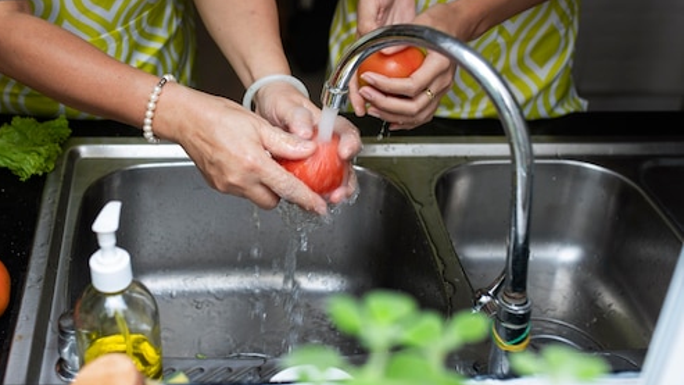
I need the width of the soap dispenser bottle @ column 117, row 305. About 7 cm across.
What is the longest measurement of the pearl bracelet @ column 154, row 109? About 7 cm.
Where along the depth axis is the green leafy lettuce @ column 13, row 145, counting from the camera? 160 cm.
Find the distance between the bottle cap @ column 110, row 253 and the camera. Around 114 cm.
